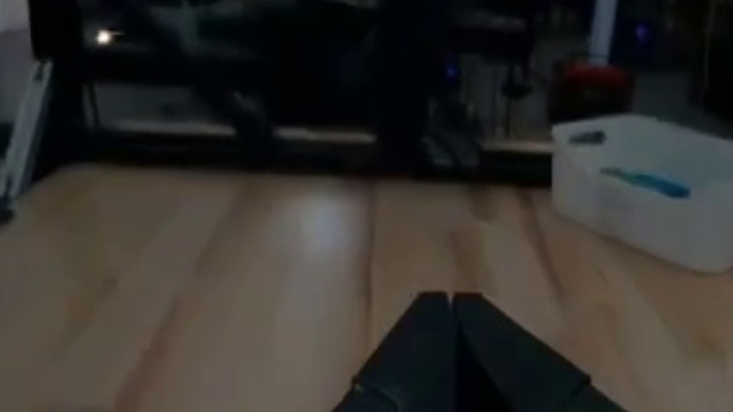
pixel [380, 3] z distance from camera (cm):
51.4
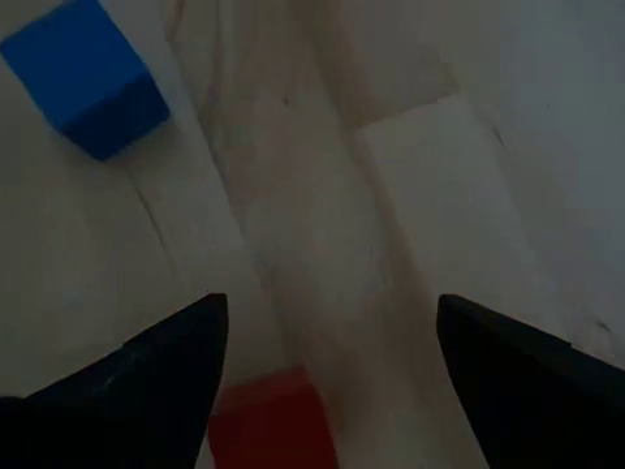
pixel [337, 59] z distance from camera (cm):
15.3
